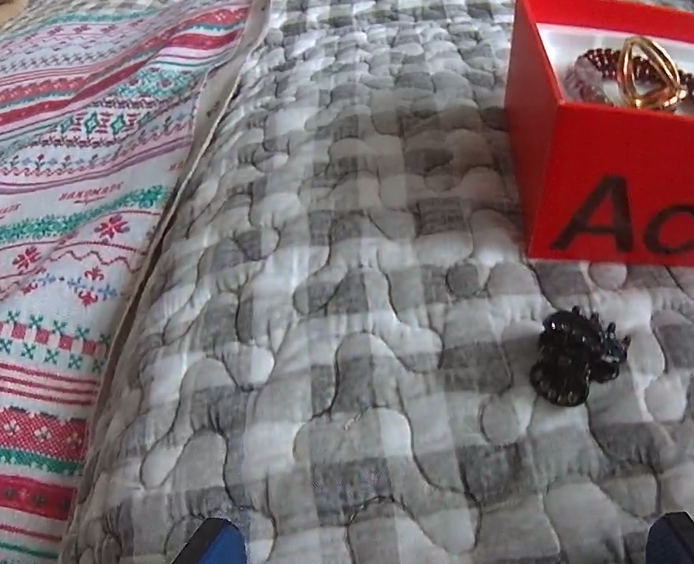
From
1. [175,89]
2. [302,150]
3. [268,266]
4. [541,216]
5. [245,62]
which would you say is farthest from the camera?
[175,89]

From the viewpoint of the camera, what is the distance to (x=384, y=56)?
28.0 centimetres

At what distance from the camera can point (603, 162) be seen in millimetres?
144

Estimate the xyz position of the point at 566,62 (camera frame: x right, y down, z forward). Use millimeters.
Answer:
(75, -81, 184)

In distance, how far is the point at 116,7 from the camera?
0.527 metres

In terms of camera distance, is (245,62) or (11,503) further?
(245,62)

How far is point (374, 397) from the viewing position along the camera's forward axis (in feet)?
0.473

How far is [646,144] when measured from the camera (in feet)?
0.449

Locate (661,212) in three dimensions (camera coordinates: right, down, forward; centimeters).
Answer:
(9.3, -2.4, 15.3)

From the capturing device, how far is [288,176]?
0.215m

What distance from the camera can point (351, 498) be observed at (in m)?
0.125

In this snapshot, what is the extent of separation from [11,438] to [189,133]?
7.10 inches

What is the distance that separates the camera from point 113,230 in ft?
0.829

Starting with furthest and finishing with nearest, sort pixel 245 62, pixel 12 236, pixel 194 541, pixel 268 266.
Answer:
pixel 245 62
pixel 12 236
pixel 268 266
pixel 194 541

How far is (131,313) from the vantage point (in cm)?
23.7

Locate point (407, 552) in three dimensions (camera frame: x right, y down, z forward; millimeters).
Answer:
(12, 58, 114)

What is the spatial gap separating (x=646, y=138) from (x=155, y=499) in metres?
0.161

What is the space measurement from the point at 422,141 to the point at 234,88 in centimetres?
12.6

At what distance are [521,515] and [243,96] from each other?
0.817ft

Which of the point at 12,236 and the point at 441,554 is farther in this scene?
the point at 12,236

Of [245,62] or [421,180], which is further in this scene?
[245,62]

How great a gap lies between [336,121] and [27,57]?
15.62 inches

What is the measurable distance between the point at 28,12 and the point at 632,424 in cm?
77.9
